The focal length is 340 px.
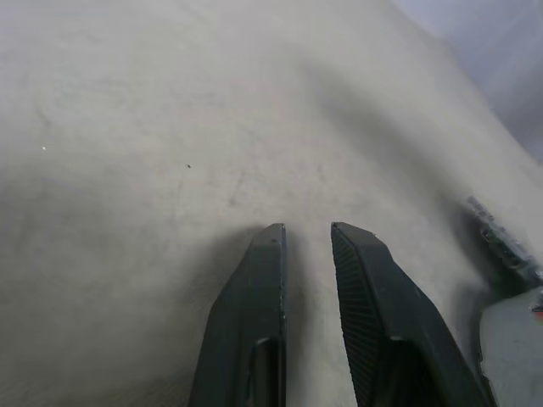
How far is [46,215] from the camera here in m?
0.076

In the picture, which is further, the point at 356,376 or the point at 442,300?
the point at 442,300

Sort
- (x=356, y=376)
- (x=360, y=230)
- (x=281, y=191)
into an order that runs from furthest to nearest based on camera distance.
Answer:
(x=281, y=191), (x=360, y=230), (x=356, y=376)

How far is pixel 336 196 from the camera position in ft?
0.456

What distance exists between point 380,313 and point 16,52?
0.118 meters

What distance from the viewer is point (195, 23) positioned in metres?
0.157

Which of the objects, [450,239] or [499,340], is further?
[450,239]

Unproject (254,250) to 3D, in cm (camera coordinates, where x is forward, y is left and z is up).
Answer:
(8.3, 0.4, -1.1)

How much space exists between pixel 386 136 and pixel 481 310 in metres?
0.107

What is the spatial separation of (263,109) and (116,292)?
98 millimetres

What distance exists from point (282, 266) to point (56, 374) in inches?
1.89

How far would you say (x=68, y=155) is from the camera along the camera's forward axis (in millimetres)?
86

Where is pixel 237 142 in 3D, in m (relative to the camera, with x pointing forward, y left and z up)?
(0.124, 0.012, 0.024)

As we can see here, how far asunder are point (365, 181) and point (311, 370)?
3.77 inches

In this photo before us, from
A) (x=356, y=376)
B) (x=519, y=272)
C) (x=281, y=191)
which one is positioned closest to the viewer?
(x=356, y=376)

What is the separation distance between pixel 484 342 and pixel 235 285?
0.112 m

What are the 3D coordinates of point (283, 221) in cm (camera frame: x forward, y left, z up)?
(11.5, -0.4, -0.6)

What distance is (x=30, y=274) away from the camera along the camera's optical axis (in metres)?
0.068

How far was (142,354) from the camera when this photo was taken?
71mm

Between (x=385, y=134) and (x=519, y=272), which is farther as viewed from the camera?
(x=385, y=134)

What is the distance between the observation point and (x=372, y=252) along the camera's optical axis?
7.8 centimetres

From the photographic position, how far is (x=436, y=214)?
181 mm

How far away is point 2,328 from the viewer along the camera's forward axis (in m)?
0.061
